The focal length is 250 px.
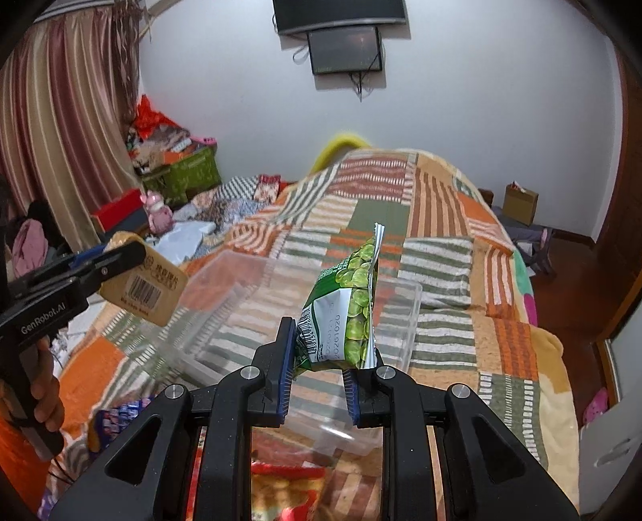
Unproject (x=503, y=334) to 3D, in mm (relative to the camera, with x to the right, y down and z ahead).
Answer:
(239, 87, 235)

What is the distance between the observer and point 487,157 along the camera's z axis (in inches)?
44.73

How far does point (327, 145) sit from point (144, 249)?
1.506m

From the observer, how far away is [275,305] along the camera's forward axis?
0.338 metres

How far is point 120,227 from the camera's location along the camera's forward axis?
902 millimetres

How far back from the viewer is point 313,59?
1.026m

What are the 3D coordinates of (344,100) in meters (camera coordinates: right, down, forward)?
(0.183, -0.971, 1.218)

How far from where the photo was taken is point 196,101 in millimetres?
1407

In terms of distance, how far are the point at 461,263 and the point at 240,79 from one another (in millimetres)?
1691

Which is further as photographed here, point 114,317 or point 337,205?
point 337,205

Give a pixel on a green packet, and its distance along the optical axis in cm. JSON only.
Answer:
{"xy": [345, 312], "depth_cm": 8.7}

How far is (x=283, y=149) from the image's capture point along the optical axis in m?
1.538

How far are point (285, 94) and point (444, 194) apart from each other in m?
1.286

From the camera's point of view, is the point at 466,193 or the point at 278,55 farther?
the point at 278,55

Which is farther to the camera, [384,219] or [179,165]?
[179,165]

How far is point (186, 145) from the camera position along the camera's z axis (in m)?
1.524

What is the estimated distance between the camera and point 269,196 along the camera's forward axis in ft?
3.287

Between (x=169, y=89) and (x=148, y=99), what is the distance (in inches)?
11.42
